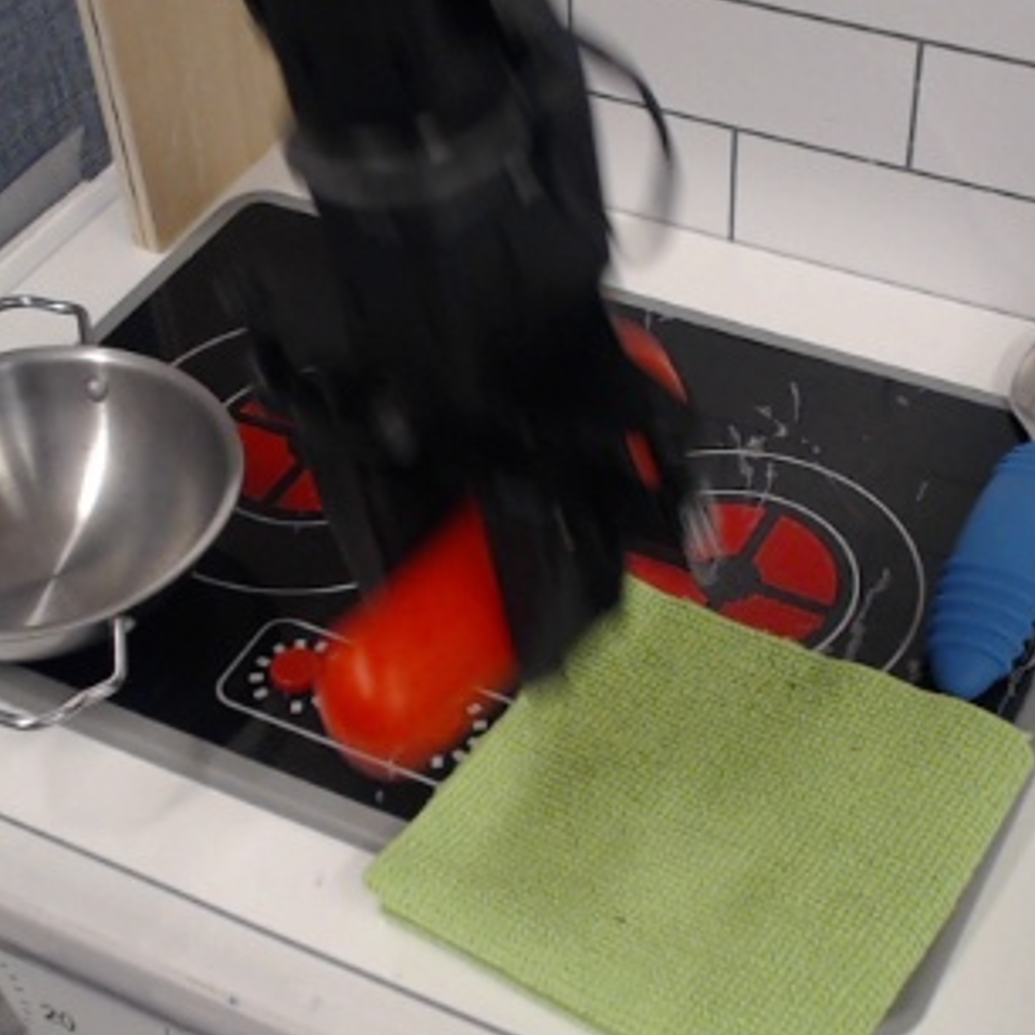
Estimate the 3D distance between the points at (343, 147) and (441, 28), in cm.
2.4
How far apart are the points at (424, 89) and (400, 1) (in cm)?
1.5
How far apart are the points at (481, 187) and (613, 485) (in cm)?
5.8
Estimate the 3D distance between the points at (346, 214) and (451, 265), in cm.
2.1
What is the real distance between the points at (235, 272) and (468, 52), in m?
0.077
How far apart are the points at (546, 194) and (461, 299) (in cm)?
2.7
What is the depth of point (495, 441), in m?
0.377
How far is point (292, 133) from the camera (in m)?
0.331
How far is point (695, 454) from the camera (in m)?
0.359
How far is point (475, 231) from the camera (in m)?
0.346
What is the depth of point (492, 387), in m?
0.380
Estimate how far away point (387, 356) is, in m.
0.363
